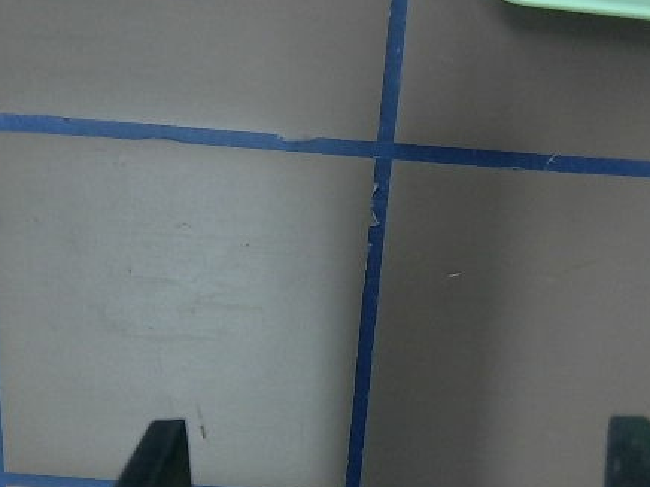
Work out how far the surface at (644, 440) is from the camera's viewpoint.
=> 12.7 centimetres
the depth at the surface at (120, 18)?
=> 40.3 centimetres
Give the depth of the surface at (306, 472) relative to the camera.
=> 46.4 centimetres
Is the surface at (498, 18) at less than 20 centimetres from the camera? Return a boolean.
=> false
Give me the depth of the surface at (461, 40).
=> 40.2 centimetres
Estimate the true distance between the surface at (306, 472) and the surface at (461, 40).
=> 29.2 centimetres
